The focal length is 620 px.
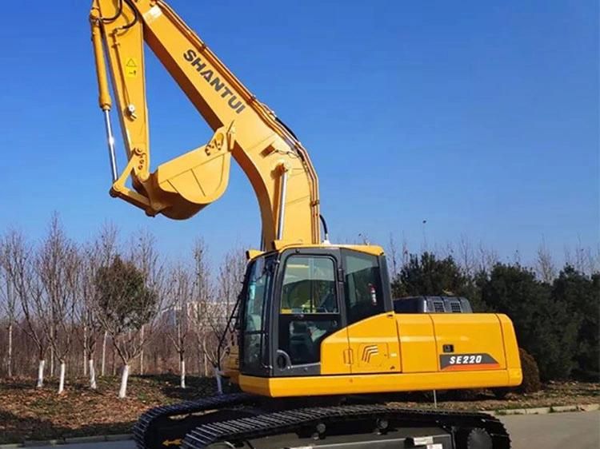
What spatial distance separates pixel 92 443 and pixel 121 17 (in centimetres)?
720

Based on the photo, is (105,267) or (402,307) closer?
(402,307)

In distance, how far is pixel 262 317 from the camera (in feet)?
21.1

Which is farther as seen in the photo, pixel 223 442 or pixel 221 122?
pixel 221 122

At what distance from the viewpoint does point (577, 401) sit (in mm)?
15062

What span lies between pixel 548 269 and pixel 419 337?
81.9 ft

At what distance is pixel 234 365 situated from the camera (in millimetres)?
7414

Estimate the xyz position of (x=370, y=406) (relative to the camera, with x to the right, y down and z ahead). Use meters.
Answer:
(0.74, 1.93, 6.53)

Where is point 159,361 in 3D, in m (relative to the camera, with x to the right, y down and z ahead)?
(-5.62, 5.49, 24.62)

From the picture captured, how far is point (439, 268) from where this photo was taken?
708 inches

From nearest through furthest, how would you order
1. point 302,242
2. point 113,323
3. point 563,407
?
point 302,242
point 563,407
point 113,323

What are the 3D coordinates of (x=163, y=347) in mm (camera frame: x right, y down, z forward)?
(-5336, 4804, 24062)

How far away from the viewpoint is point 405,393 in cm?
690

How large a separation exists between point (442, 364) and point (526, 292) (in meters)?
12.7

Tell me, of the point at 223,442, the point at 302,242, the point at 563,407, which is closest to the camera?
the point at 223,442

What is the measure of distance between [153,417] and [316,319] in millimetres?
2799

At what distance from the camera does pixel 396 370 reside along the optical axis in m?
6.43

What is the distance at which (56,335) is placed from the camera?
55.0ft

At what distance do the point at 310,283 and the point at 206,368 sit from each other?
17.4 m

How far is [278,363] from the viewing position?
6.16m

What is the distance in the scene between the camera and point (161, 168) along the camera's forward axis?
7.23 meters

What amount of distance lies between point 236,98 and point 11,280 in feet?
41.1
